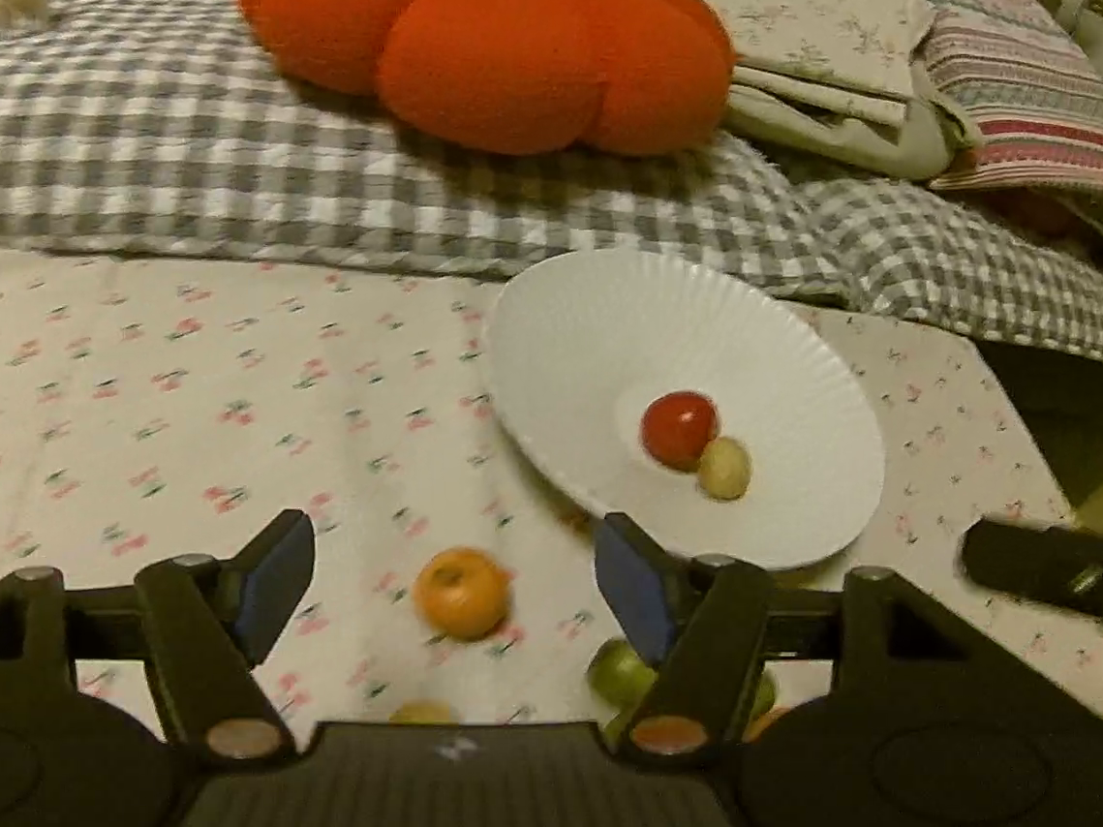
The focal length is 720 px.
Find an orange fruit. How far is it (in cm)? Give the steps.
Pixel: (462, 591)
Endpoints: (429, 625), (496, 562)
Size in the image = √((496 − 429)² + (625 − 562)²) = 92 px
Actual size ≈ 3.4 cm
Depth = focal length × actual size / size in the image = 720 × 3.4 / 92 = 26.6 cm
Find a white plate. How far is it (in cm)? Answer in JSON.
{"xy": [591, 337], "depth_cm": 38.1}
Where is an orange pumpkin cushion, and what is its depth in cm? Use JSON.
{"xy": [510, 57], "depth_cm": 37.6}
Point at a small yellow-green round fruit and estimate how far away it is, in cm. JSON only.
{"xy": [725, 459], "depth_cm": 31.8}
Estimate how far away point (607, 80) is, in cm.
40.0
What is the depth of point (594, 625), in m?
0.277
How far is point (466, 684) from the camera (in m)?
0.248
